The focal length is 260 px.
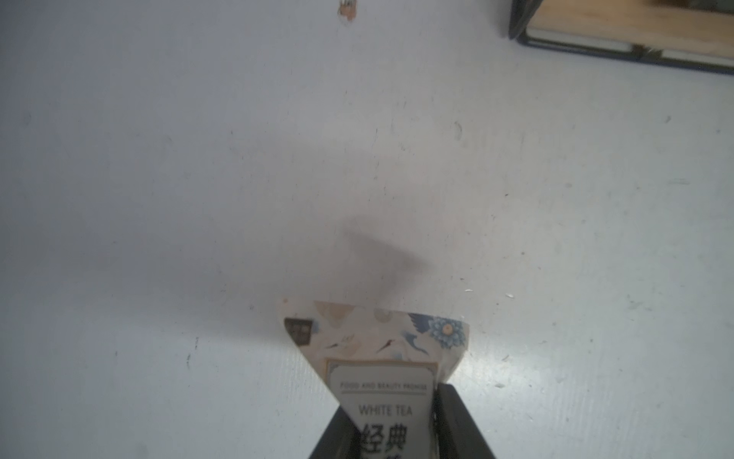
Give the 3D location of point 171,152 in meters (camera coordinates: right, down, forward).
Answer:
(-0.109, -0.043, 0.132)

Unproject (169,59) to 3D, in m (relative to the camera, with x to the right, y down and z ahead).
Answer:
(-0.107, -0.085, 0.128)

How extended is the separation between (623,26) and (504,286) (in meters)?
0.129

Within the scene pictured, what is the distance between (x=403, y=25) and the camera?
0.423ft

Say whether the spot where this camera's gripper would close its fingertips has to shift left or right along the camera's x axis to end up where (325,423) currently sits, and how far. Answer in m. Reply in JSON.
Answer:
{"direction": "left", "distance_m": 0.032}

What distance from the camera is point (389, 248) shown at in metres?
0.137

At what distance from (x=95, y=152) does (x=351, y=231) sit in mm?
136

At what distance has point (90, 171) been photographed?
0.131 m

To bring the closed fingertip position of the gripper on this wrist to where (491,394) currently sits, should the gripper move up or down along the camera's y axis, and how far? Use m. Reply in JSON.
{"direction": "down", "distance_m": 0.030}

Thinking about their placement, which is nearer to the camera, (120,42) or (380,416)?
(380,416)

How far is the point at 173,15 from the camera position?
0.127m

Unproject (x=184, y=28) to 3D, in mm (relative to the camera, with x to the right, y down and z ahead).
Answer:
(-99, -99, 128)

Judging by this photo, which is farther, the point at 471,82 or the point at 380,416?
the point at 471,82

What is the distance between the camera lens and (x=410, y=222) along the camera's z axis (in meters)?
0.136

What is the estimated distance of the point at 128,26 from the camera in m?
0.127

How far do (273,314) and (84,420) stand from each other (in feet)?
0.394

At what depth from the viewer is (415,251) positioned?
0.138 m

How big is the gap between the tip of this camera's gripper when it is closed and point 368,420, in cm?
2.3

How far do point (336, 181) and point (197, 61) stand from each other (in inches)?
3.50

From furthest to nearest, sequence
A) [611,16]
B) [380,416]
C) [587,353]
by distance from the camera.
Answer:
[587,353] → [611,16] → [380,416]

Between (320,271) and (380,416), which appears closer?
(380,416)

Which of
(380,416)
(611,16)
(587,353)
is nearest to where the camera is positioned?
(380,416)

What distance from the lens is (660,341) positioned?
14.4 centimetres

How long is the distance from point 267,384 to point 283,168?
11.0 centimetres

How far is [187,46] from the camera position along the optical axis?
12.8 centimetres

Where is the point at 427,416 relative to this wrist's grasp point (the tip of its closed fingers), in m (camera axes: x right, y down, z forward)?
(0.013, -0.001, -0.018)

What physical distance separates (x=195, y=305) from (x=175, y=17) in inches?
5.37
